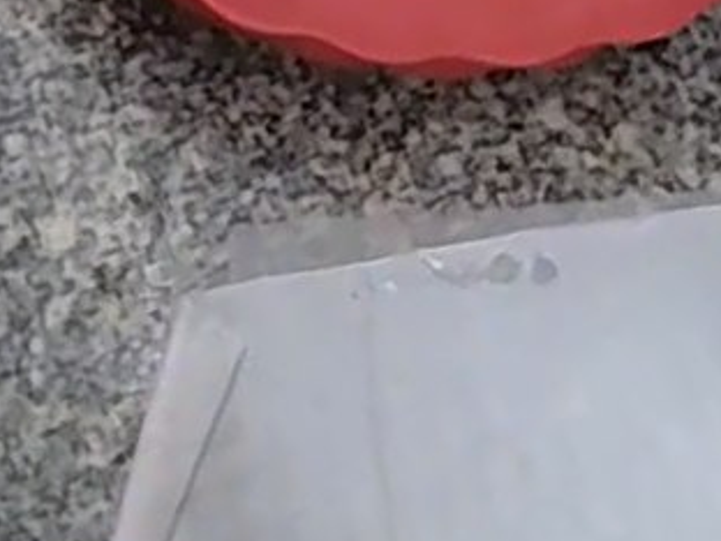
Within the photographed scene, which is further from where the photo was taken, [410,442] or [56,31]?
[56,31]

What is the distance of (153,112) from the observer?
34.5cm

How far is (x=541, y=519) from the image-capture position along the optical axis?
305mm

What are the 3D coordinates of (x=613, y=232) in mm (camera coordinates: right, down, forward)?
(62, -9, 327)

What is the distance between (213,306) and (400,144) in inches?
2.62

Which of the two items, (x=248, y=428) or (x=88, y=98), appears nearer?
(x=248, y=428)

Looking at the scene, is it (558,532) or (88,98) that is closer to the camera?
(558,532)

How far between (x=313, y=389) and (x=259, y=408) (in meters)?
0.013

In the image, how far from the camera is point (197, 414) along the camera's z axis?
31.1 centimetres

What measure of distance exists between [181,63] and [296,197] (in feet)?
0.164

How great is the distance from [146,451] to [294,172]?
0.267 feet

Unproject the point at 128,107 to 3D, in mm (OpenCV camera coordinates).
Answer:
(-61, -43, 345)

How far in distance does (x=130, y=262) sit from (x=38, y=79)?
0.191 ft

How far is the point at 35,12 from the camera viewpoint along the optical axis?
35.5 centimetres

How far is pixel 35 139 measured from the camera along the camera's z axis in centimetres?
34.0

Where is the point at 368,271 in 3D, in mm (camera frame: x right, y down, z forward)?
(2, 0, 324)

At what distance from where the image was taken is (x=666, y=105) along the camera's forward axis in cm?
35.4

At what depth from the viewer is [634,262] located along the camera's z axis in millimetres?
323

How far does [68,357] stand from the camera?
319mm

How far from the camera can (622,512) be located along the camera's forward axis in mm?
306

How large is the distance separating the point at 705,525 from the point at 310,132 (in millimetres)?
136
